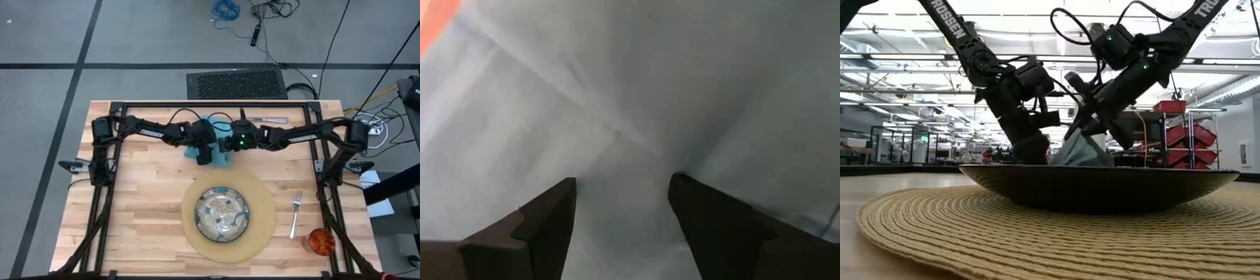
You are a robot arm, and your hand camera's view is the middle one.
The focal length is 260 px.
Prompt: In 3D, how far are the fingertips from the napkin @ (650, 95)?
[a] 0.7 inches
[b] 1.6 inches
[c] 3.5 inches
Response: b

